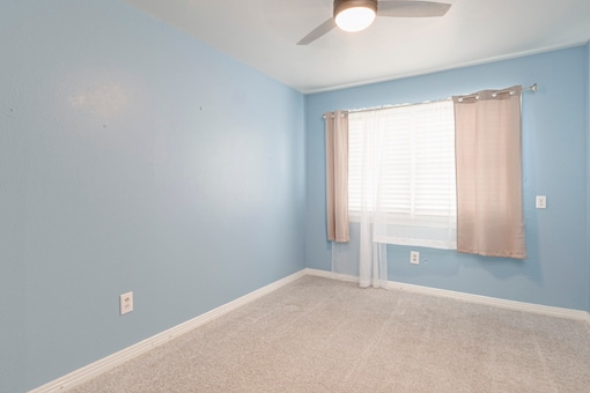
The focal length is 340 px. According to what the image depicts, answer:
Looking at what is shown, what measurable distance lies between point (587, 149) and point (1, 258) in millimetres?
4182

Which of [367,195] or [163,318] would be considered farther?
[367,195]

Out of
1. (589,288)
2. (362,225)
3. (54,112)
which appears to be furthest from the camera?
(362,225)

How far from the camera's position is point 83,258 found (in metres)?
1.87

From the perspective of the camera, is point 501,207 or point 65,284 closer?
point 65,284

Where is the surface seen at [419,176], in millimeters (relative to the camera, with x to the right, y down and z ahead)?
(1285, -213, 3626)

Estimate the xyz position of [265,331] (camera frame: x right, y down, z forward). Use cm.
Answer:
(-24, 106, 263)

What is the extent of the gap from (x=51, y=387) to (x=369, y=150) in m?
3.40

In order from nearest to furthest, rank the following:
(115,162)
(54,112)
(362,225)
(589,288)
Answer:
(54,112)
(115,162)
(589,288)
(362,225)

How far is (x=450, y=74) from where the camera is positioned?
11.5ft

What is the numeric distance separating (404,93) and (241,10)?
2.15 meters

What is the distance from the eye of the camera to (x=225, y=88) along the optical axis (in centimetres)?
296

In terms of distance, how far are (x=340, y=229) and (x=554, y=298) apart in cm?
201

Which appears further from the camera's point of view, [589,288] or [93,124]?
[589,288]

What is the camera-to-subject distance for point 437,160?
353 centimetres

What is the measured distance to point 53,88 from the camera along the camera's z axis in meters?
1.71

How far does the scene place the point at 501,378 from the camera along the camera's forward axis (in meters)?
2.10

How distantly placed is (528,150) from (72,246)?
3.70 metres

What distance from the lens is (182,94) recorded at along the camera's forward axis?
2.52 metres

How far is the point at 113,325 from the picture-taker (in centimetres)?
205

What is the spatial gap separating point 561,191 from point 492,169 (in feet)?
1.80

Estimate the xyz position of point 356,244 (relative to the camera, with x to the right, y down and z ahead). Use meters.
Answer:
(0.71, 0.56, 4.03)

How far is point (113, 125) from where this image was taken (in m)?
2.03
